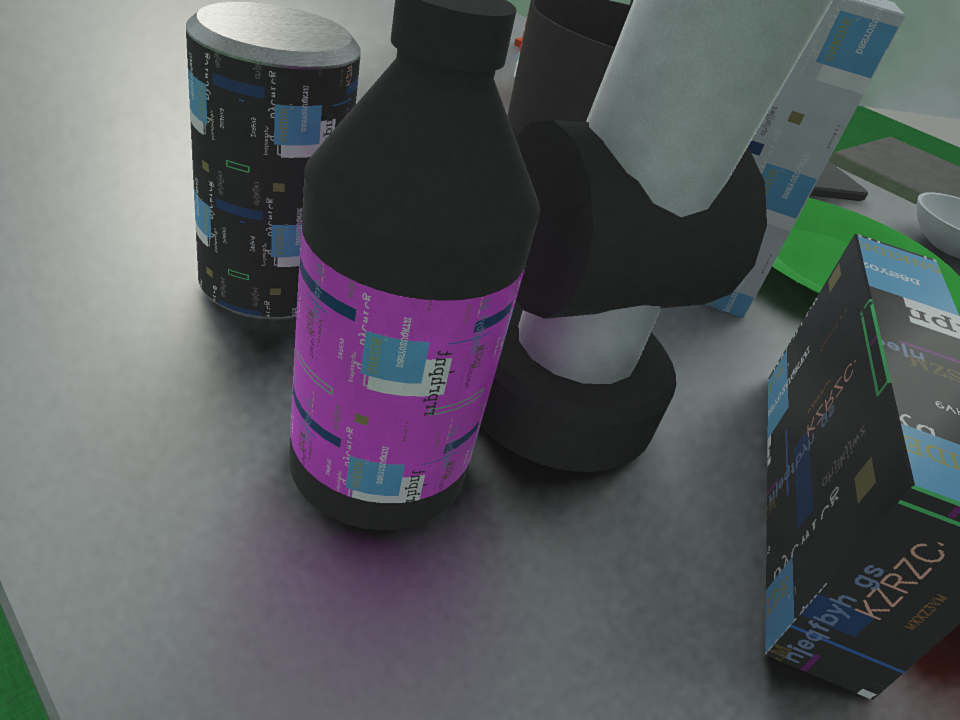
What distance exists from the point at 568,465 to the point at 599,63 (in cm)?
31.8

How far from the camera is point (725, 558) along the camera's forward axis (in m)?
0.27

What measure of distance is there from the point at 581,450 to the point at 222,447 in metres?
0.14

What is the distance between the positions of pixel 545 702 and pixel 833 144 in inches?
11.74

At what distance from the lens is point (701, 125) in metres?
0.21

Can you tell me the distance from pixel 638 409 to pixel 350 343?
12.8cm

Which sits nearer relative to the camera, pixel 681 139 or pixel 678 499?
pixel 681 139

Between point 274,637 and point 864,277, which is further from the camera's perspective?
point 864,277

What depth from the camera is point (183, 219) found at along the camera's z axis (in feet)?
1.25

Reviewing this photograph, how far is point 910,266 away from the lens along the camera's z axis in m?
0.30

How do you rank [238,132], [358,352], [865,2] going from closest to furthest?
1. [358,352]
2. [238,132]
3. [865,2]

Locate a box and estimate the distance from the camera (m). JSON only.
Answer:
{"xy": [865, 473], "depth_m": 0.220}

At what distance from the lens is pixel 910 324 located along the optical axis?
0.26 meters

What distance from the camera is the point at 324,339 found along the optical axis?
20.8 cm

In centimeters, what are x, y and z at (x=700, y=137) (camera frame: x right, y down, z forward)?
(6.7, -6.8, 21.5)

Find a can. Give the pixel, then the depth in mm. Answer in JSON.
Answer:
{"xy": [260, 142], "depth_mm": 272}

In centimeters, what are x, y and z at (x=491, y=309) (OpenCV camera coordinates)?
(0.3, -1.5, 20.4)

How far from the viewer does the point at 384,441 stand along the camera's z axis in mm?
224

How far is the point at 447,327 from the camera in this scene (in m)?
0.20
